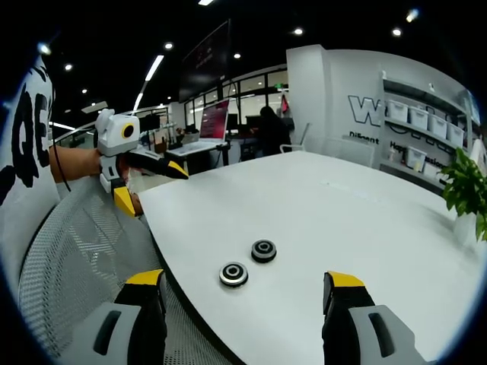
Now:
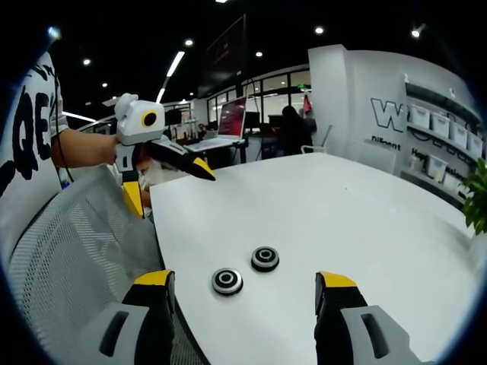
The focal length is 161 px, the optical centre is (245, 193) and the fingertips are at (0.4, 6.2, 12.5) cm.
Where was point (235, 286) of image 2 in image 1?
[241, 278]
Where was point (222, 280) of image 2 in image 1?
[229, 273]
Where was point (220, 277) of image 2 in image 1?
[227, 271]
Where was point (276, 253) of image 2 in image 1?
[273, 245]
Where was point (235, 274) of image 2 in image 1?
[241, 267]
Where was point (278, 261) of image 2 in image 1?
[276, 252]
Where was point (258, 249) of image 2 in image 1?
[257, 242]
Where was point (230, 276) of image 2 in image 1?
[236, 269]
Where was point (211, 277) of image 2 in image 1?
[219, 270]
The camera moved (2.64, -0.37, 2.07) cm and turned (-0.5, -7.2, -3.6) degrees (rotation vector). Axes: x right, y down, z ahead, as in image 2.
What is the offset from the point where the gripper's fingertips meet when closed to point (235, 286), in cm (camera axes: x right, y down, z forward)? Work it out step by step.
Match in image 1: (241, 278)
Lens distortion: noticeable, but triangulation still works here
Corrected for the turn = (241, 278) rotated by (0.5, 7.2, 3.6) degrees = (256, 277)
Parallax in x = 256 - 235 = 21 px
Pixels from centre = 256 - 245 = 11 px
Depth = (focal length · move right - pixels from centre · move ahead) / parallax = (161 · 2.64 - 11 · 2.07) / 21 = (425.04 - 22.77) / 21 = 402.27 / 21 = 19.2 cm
Right of the camera ≈ -1.4 cm
Down from the camera ≈ 12.8 cm
From the fingertips = (right, down, depth) - fingertips = (-1.4, 12.8, 19.2) - (0.4, 6.2, 12.5) = (-1.8, 6.6, 6.7) cm
Would closing now pinch that exact spot? no
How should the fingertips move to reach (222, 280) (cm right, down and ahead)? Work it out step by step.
Match in image 1: (229, 273)
Lens distortion: noticeable, but triangulation still works here
Corrected for the turn = (229, 273) rotated by (0.5, 7.2, 3.6) degrees = (244, 270)
Parallax in x = 244 - 222 = 22 px
Pixels from centre = 244 - 245 = -1 px
Depth = (focal length · move right - pixels from centre · move ahead) / parallax = (161 · 2.64 - (-1) · 2.07) / 22 = (425.04 - (-2.07)) / 22 = 427.11 / 22 = 19.4 cm
Right of the camera ≈ -3.1 cm
Down from the camera ≈ 11.8 cm
From the fingertips = (right, down, depth) - fingertips = (-3.1, 11.8, 19.4) - (0.4, 6.2, 12.5) = (-3.5, 5.6, 6.9) cm
Would closing now pinch that exact spot? no
